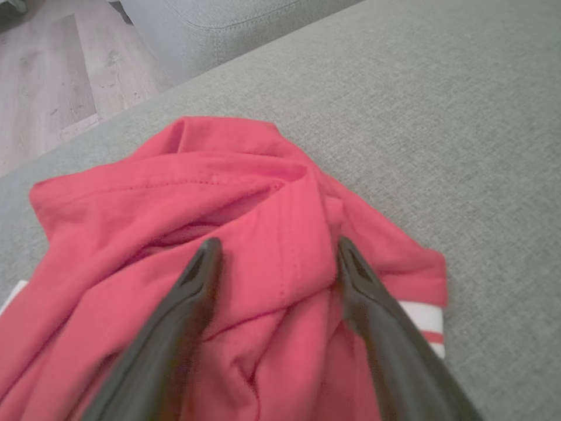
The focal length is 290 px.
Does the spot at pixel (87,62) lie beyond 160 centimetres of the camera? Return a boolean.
False
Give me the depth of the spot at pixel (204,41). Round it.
~42 centimetres.
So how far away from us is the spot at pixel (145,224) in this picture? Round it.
~11 centimetres.
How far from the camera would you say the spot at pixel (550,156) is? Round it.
~14 centimetres.
